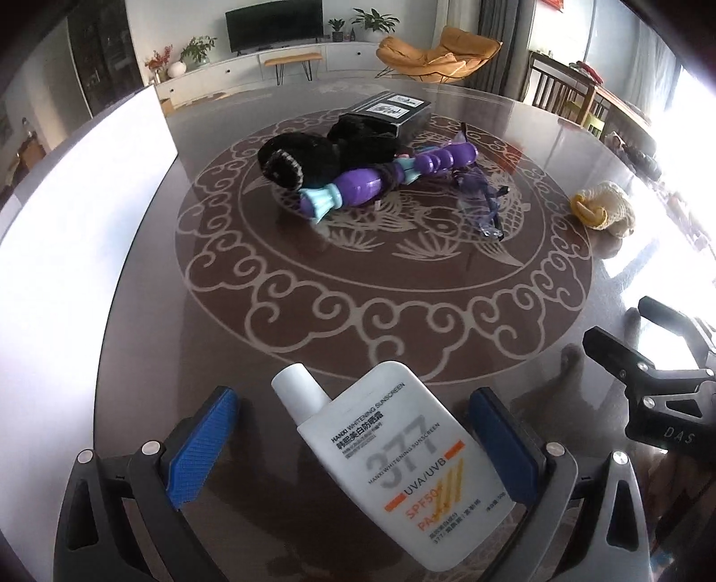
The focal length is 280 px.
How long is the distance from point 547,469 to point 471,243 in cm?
14.5

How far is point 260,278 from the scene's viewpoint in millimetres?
152

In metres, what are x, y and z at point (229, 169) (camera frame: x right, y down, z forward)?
(-0.110, -0.126, 0.210)

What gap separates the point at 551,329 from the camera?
134 mm

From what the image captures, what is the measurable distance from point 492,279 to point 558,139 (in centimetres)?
40.4

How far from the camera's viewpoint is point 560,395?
113 millimetres

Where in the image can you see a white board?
(81, 251)

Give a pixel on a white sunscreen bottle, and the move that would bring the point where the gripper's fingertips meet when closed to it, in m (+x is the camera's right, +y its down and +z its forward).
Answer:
[394, 466], offset (0.015, 0.019, -0.049)

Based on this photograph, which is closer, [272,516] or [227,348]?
[272,516]

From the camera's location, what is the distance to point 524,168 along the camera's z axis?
22.0cm

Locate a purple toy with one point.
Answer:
(359, 187)

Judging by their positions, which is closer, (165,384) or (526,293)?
(165,384)

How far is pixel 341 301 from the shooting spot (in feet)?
0.473

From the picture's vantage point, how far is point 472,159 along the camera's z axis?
16.5 cm

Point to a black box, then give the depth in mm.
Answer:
[389,112], 192 mm

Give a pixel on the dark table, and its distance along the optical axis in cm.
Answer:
[403, 314], 14.0 cm

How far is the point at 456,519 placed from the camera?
70mm

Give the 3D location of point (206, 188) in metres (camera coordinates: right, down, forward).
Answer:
(-0.125, -0.104, 0.199)

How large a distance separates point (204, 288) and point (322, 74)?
279.3 cm

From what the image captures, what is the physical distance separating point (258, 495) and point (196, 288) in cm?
12.1

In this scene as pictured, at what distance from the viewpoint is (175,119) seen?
32.7 cm

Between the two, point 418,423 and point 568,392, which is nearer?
point 418,423
